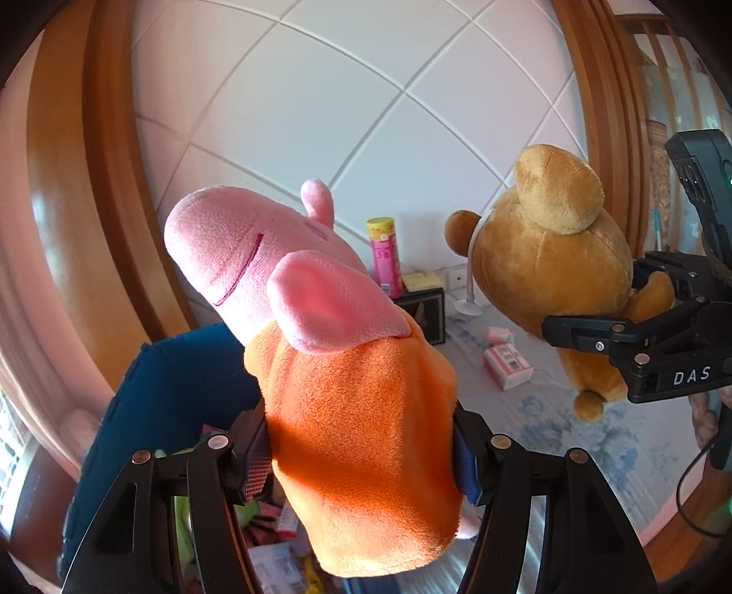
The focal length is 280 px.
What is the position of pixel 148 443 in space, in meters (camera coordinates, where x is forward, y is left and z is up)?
(0.382, 0.406, -0.250)

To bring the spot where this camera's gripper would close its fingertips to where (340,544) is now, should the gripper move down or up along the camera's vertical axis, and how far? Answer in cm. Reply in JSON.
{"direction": "down", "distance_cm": 4.3}

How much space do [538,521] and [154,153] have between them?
48.22 inches

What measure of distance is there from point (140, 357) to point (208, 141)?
22.06 inches

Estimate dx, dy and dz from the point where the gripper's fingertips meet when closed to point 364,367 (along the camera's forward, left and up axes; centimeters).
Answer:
(-4.2, -0.1, 1.7)

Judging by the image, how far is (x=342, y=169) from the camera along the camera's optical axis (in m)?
0.68

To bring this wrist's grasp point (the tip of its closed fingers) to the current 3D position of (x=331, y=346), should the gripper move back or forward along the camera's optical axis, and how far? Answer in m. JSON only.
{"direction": "back", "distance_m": 0.043}

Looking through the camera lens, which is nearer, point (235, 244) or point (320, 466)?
point (320, 466)

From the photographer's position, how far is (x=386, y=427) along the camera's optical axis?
3.13 inches

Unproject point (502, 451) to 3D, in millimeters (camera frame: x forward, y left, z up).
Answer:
(69, -42, -42)

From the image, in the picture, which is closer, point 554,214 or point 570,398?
point 554,214

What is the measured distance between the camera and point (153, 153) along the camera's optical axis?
53.0 centimetres

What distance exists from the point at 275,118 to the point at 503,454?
2.594 feet

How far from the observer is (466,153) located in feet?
2.33

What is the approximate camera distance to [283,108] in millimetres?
571

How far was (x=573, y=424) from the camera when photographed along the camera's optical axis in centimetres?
47.4

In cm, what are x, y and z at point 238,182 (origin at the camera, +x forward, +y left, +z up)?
(64.0, 32.2, 34.4)

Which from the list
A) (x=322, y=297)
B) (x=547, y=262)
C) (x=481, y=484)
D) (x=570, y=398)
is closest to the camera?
(x=481, y=484)

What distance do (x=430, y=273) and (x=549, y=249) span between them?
0.72 m

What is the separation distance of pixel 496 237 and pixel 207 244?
5.78 inches

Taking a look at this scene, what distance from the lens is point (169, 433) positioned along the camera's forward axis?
0.46 meters

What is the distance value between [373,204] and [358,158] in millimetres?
135

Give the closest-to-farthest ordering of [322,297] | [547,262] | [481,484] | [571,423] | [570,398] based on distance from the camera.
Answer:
[481,484] < [322,297] < [547,262] < [571,423] < [570,398]

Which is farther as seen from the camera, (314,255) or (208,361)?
(208,361)

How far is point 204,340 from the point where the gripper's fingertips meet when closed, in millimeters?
539

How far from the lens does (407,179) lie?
2.373 feet

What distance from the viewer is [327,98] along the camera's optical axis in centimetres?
57.8
